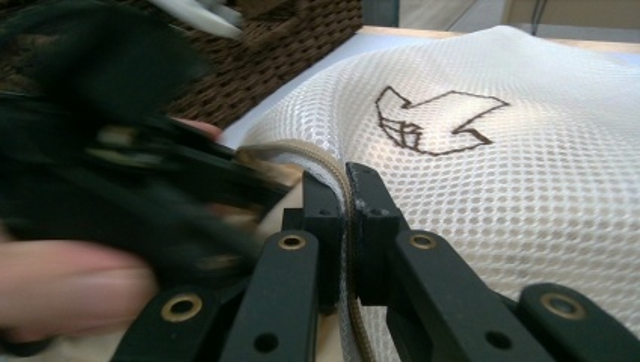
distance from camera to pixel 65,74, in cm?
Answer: Approx. 9.2 cm.
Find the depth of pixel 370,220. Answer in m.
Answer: Approx. 0.077 m.
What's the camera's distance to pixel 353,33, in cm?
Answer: Approx. 45.4 cm.
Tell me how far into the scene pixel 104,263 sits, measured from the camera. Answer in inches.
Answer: Approx. 3.8 in.
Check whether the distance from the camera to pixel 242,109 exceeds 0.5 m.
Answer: No.
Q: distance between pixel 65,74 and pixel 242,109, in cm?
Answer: Approx. 24.2 cm.
